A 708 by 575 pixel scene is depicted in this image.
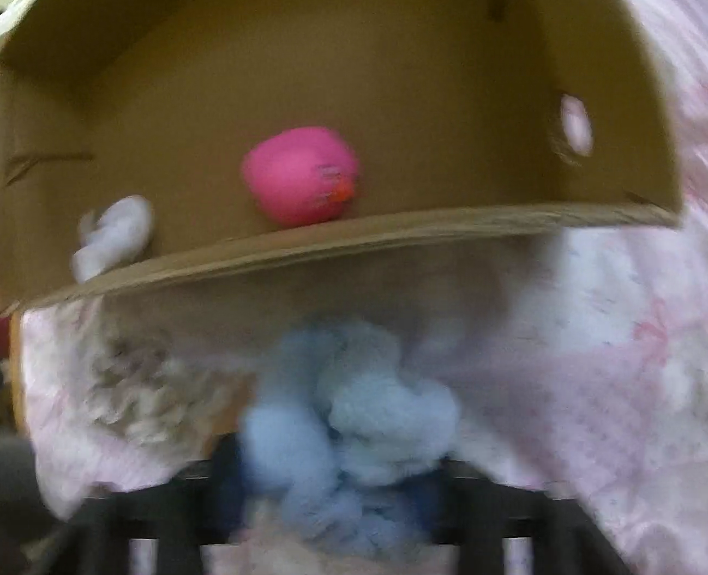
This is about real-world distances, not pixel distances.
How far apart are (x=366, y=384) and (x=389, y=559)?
0.279ft

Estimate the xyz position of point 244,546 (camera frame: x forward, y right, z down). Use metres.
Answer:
(0.120, -0.052, 0.124)

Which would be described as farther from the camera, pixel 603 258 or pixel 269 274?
pixel 269 274

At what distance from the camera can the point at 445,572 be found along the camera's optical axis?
9.6 cm

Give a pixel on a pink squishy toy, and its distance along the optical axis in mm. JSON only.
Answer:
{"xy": [302, 182], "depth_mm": 116}

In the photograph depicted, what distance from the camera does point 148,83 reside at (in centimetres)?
16.1

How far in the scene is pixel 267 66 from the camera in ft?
0.467

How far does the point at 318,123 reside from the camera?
14.3 cm

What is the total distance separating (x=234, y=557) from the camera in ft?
0.387

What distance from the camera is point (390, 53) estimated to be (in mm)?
128

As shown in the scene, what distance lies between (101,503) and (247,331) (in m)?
0.095

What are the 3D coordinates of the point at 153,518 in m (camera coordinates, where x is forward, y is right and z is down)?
(0.055, -0.047, 0.054)

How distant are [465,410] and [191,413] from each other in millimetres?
124

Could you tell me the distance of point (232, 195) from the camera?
159 millimetres

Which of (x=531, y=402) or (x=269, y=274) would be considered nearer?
(x=531, y=402)

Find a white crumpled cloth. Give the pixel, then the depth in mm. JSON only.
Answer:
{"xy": [114, 237], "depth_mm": 148}

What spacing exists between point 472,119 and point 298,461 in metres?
0.145

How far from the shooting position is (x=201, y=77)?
0.498 ft
